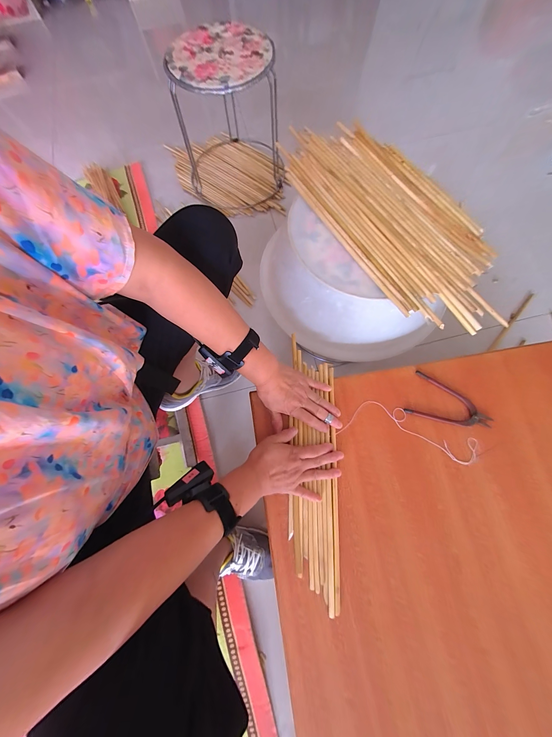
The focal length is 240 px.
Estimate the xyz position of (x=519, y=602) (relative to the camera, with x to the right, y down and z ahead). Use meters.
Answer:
(0.381, 0.365, 0.381)

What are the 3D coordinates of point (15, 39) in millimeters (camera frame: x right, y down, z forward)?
(-1308, -1654, 1225)

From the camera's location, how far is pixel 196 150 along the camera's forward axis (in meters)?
0.981

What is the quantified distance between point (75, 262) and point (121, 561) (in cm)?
28.6

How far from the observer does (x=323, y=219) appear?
1.606ft

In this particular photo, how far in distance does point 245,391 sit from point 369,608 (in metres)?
0.519

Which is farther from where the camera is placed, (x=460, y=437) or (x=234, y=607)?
(x=234, y=607)

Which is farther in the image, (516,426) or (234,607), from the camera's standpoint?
(234,607)

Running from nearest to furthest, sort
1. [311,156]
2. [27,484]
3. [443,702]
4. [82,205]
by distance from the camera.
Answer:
[27,484], [82,205], [443,702], [311,156]

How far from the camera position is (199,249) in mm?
381

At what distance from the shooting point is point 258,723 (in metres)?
0.510

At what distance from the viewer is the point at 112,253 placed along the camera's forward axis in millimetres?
227

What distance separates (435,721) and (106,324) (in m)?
0.705

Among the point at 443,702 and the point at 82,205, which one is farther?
the point at 443,702

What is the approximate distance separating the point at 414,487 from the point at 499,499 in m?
0.140

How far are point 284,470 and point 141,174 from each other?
1.270m

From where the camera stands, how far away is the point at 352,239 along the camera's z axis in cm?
46.8

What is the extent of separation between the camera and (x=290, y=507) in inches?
16.76

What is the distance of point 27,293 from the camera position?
202mm

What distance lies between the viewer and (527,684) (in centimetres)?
35.4

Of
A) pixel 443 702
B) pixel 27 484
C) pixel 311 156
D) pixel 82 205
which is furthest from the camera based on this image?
pixel 311 156

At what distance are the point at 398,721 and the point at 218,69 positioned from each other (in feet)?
4.360

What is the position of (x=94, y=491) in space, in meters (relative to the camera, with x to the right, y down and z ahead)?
(-0.182, 0.123, 0.244)
